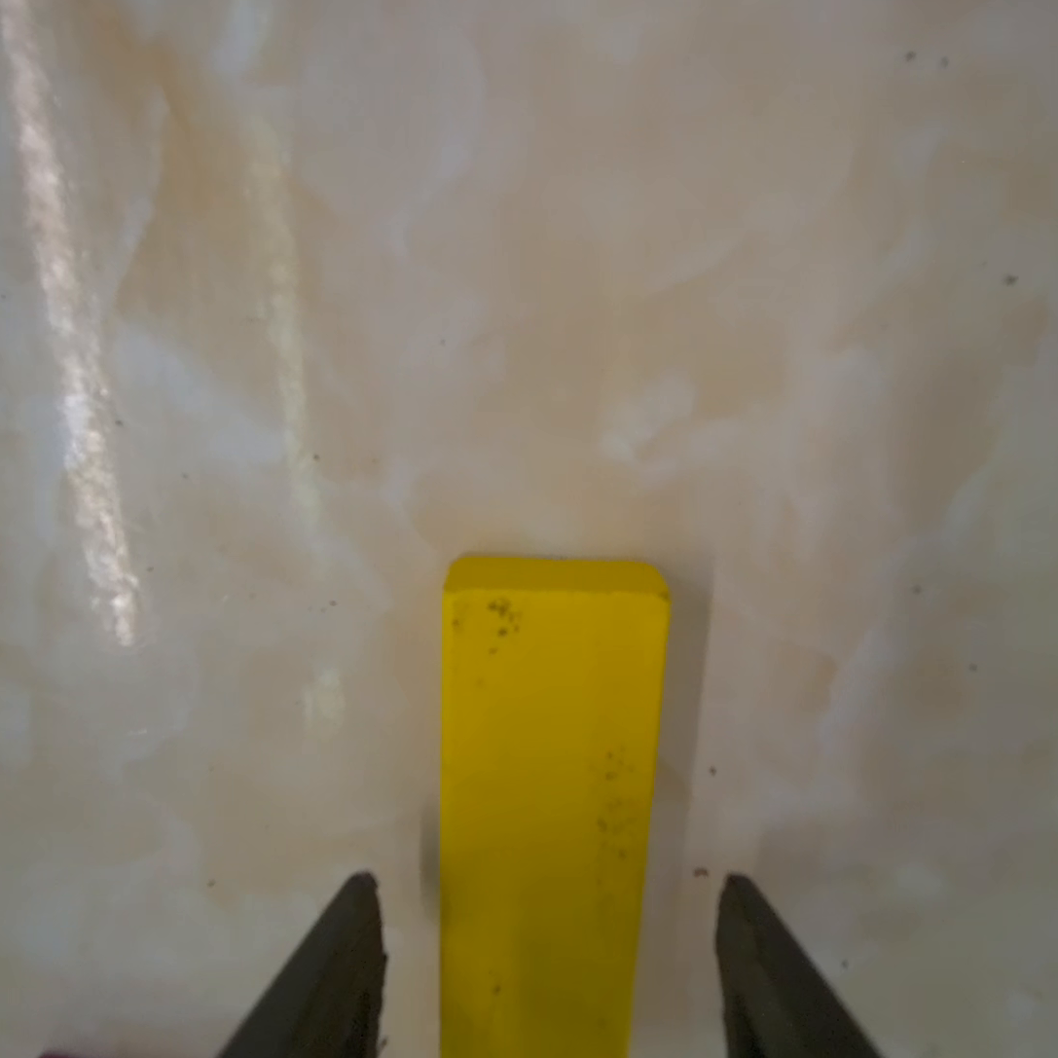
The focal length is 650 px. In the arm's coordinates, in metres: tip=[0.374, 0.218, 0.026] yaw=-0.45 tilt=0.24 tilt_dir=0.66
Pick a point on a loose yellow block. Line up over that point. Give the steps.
Loose yellow block: at (549, 749)
Where the gripper would land: (566, 914)
Offset right in the picture ≈ -0.002 m
Offset up in the picture ≈ 0.026 m
Picture right, in the arm's axes = (cos(yaw), sin(yaw)) = (cos(-0.45), sin(-0.45)) = (0.900, -0.435)
Picture up, in the arm's axes = (-sin(yaw), cos(yaw)) = (0.435, 0.900)
Move = offset right · picture right + offset up · picture up = -0.002 · (0.900, -0.435) + 0.026 · (0.435, 0.900) = (0.010, 0.024) m
Target = tip + move = (0.374, 0.218) + (0.010, 0.024) = (0.384, 0.242) m
Length of the move = √(0.010² + 0.024²) = 0.026 m
Lined up already (within 0.02 m)? 0.026 ≥ 0.02, so no
